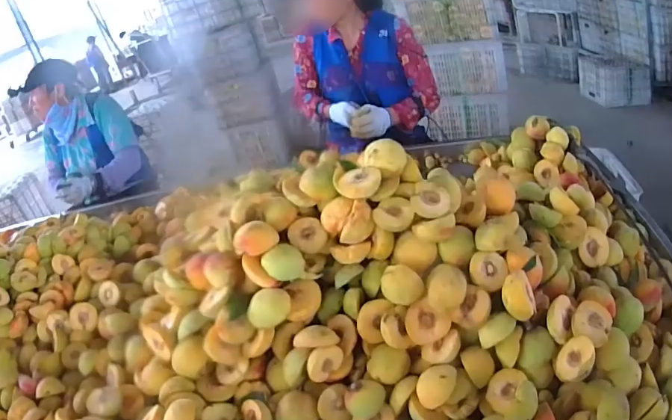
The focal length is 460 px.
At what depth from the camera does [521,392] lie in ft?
1.622

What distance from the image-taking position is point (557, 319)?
556 millimetres

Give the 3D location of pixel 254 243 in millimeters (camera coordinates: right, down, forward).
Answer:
(-117, 48, 653)

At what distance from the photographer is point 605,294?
1.940 feet

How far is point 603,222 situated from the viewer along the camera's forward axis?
750 millimetres

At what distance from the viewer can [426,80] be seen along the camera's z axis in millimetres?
1443

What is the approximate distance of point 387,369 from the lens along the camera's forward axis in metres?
0.608

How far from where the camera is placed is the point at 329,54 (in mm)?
1458

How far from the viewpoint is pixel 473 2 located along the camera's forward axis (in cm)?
215.2

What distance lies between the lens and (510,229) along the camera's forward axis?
639 mm
